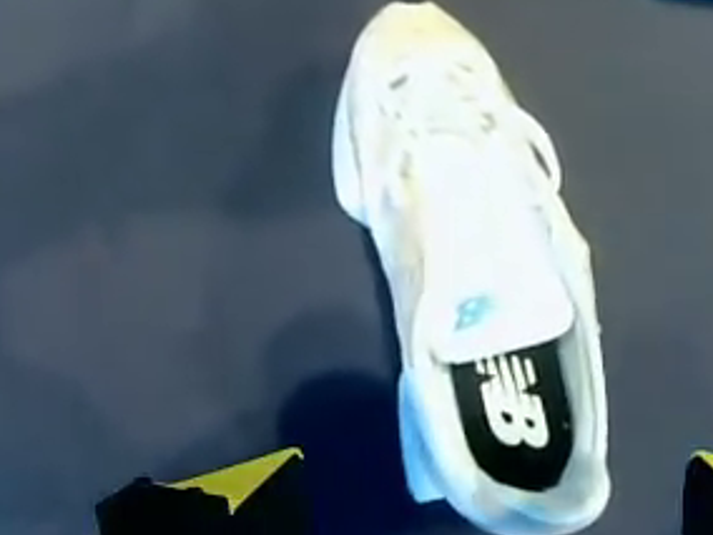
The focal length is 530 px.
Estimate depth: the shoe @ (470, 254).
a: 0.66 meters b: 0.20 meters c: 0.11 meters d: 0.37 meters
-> b: 0.20 meters
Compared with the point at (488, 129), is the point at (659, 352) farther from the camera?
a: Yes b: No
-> a: Yes
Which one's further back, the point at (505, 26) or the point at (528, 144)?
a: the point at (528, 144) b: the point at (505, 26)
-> b: the point at (505, 26)
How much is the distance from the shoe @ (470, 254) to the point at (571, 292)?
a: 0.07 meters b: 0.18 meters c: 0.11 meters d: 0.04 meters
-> d: 0.04 meters
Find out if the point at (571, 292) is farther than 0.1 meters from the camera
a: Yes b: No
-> a: Yes
